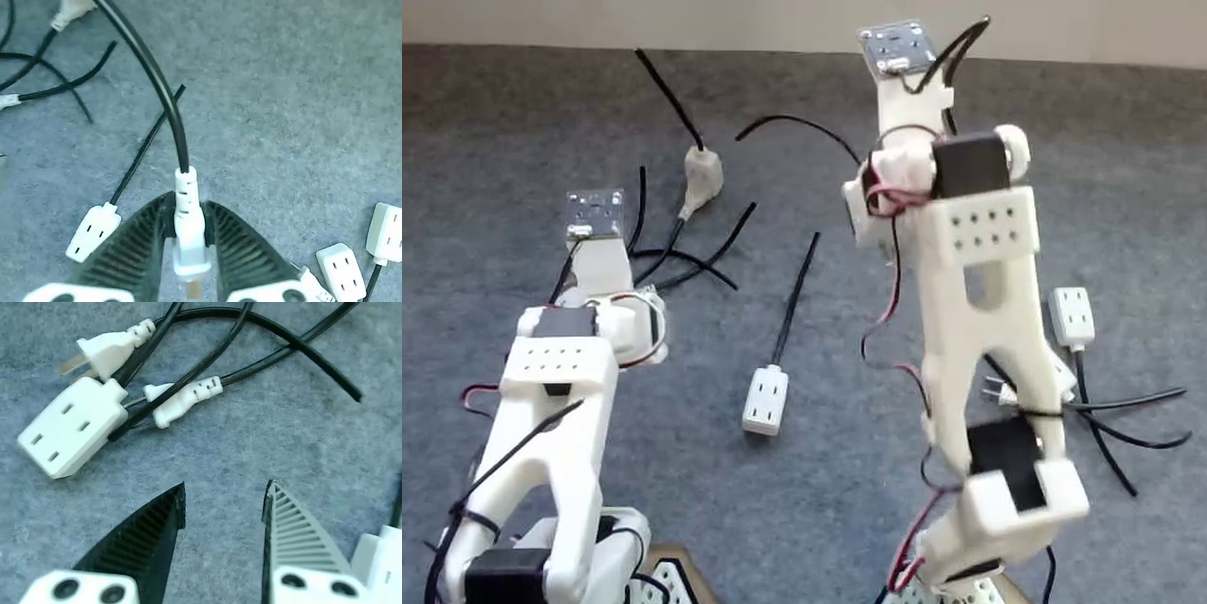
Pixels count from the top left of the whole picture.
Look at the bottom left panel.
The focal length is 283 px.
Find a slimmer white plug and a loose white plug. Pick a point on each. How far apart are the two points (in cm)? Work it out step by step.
Slimmer white plug: pixel (181, 399), depth ≈ 15.5 cm
Loose white plug: pixel (110, 349), depth ≈ 15.1 cm
Offset across the image ≈ 4.5 cm
Depth offset = 15.5 - 15.1 = 0.4 cm
Distance = sqrt(offset across the image^2 + depth offset^2) = sqrt(4.5^2 + 0.4^2) = 4.5 cm
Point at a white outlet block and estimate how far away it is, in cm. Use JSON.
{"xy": [72, 425], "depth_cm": 14.9}
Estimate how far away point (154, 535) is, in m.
0.099
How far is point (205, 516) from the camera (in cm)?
16.9
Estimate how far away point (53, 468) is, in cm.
14.9
